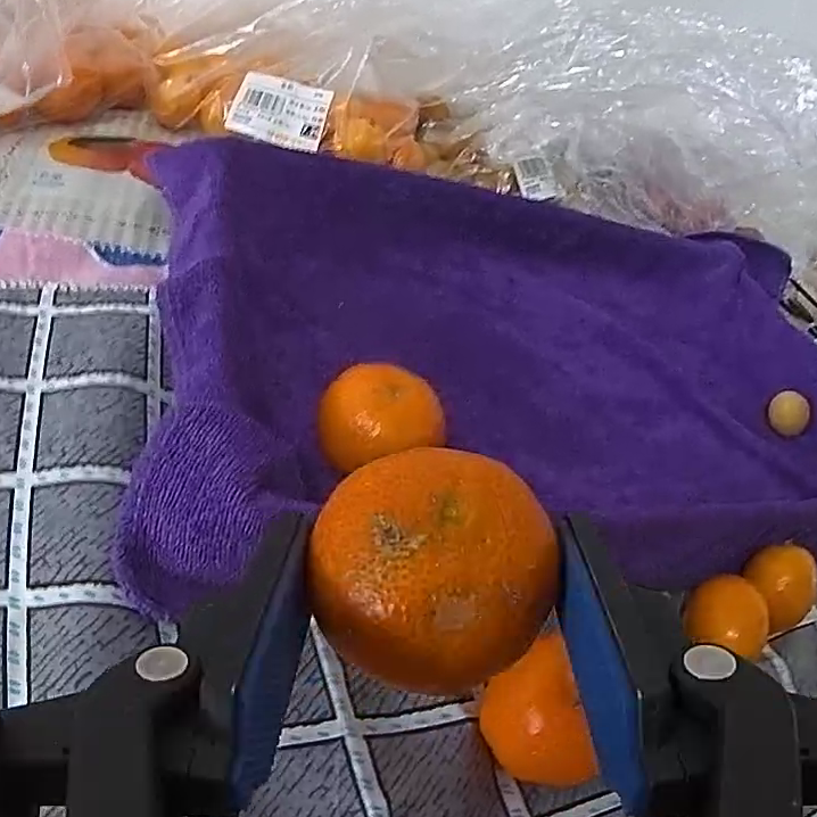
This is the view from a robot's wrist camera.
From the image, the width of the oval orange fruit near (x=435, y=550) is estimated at 3.8 centimeters.
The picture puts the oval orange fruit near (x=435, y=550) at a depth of 9.8 centimeters.
